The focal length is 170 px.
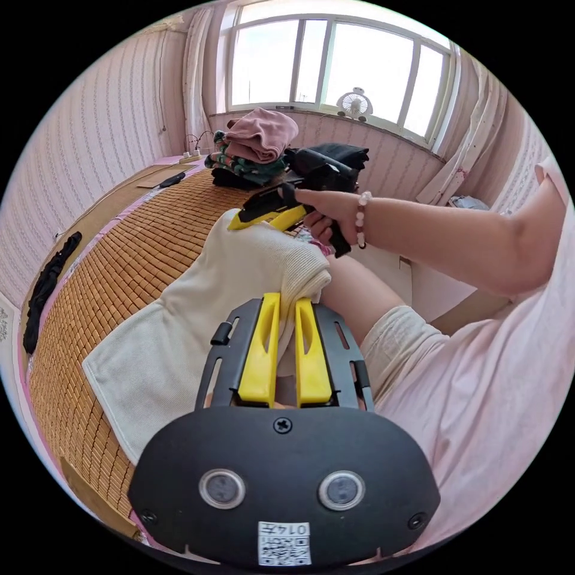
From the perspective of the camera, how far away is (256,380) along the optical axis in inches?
2.55

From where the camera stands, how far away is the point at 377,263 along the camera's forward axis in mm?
1182

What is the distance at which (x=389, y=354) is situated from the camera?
0.677 feet

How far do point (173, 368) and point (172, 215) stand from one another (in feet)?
1.870

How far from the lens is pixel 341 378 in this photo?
65mm

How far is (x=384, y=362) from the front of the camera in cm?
20.5

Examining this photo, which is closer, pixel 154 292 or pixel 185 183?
pixel 154 292

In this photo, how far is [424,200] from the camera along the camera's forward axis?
0.976 m

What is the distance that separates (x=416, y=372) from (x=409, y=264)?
1434 millimetres

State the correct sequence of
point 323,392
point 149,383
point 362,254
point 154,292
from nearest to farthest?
point 323,392
point 149,383
point 154,292
point 362,254

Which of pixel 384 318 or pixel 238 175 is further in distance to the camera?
pixel 238 175

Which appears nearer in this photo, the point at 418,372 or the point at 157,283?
the point at 418,372

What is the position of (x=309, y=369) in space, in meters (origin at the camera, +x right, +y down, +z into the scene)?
(0.009, 0.034, 0.070)

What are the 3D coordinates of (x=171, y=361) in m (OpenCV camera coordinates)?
(-0.191, 0.110, 0.223)

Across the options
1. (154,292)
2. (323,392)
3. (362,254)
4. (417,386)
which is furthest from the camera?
(362,254)

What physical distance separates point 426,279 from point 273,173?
1158 mm

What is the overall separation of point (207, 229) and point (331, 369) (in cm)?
53.5

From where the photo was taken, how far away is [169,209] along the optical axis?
0.532 m

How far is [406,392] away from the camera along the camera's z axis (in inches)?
5.89

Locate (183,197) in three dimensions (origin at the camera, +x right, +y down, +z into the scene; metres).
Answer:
(-0.460, -0.417, 0.581)

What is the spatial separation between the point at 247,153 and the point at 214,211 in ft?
0.853

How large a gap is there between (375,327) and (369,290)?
79mm

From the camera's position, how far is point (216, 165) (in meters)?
0.549
